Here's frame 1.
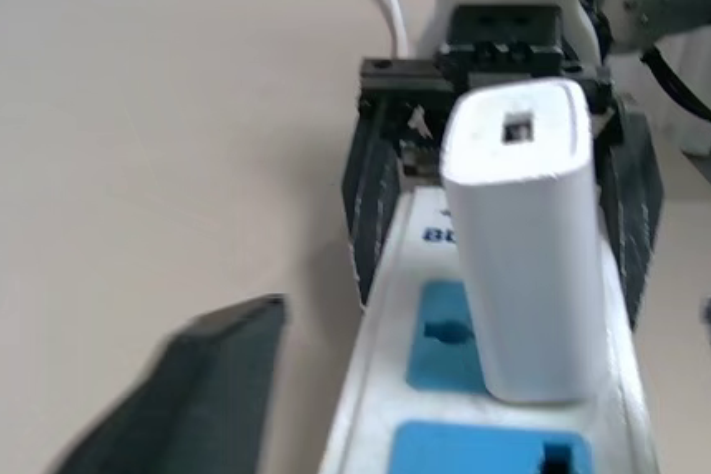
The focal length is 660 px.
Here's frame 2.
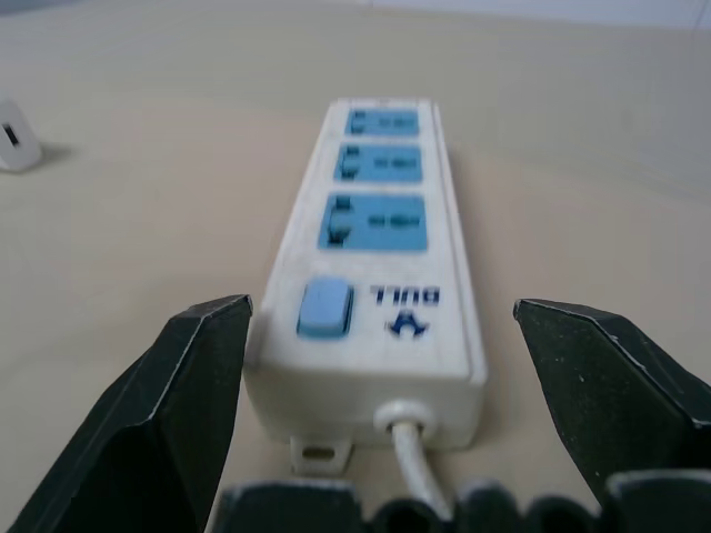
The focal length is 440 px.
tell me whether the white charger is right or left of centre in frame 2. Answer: Left.
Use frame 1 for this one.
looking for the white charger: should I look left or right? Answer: Right.
